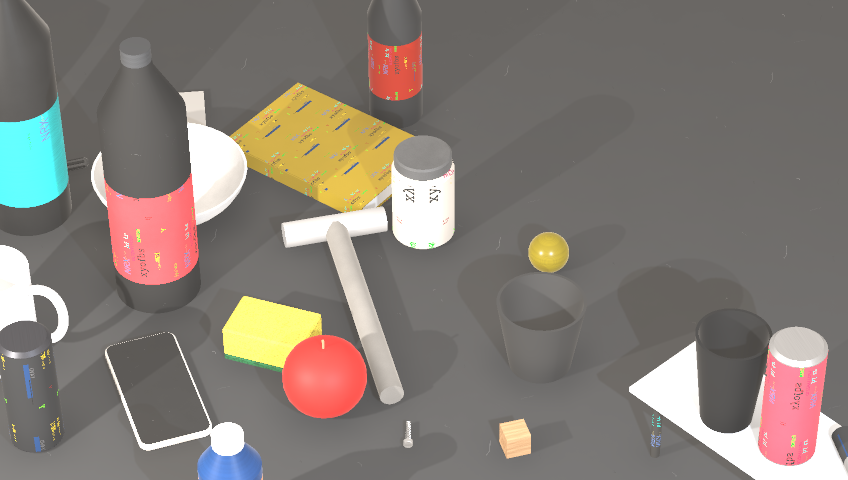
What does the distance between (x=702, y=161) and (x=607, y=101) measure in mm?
147

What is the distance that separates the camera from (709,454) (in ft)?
8.217

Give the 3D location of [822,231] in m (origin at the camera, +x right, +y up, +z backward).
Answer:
(0.426, 0.009, -2.754)

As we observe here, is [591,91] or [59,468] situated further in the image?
[591,91]

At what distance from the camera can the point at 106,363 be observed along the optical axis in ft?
8.556

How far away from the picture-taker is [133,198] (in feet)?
8.411

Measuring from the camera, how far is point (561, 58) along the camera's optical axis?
2.990m

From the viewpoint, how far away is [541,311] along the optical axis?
2.606m

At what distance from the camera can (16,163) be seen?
2692mm

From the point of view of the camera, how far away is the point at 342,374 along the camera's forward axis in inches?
98.39

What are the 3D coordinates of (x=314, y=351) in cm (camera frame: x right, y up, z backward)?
(-10.7, -10.9, -250.8)

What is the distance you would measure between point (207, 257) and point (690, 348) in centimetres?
54.6

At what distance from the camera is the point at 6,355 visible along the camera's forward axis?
2.428 metres

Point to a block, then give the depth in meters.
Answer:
(515,438), 2.489 meters

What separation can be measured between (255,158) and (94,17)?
35.5 centimetres

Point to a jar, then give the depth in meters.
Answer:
(423, 192), 2.677 meters

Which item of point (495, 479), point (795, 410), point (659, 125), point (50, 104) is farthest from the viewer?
point (659, 125)

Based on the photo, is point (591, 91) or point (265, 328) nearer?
point (265, 328)
